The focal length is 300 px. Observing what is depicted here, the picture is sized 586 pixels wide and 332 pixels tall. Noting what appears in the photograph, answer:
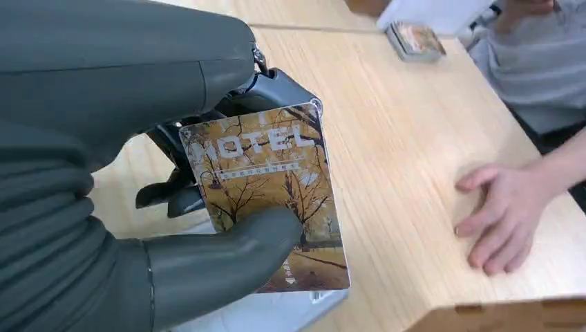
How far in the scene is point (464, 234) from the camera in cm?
30.6

